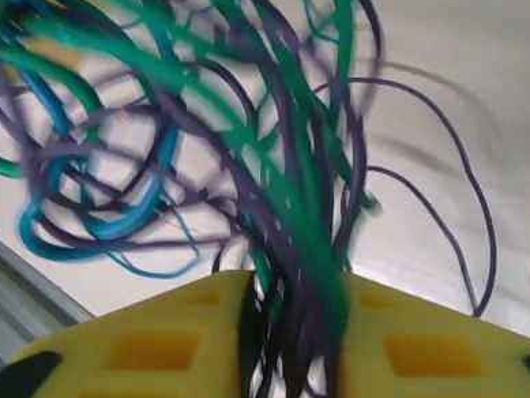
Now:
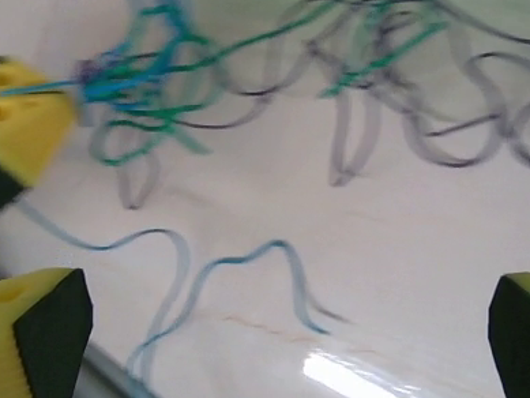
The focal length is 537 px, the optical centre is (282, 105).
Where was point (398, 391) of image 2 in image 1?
hidden
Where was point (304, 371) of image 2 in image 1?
hidden
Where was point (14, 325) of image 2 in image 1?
on the gripper
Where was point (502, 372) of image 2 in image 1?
on the gripper
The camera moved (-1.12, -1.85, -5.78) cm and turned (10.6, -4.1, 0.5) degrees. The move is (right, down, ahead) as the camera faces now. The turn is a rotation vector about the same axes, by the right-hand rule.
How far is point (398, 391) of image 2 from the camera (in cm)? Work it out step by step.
Same point in image 1: hidden, so can't triangulate
Depth by eye: about 24.0 cm
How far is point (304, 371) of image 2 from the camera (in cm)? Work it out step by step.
Same point in image 1: hidden, so can't triangulate
Depth by eye: about 27.1 cm
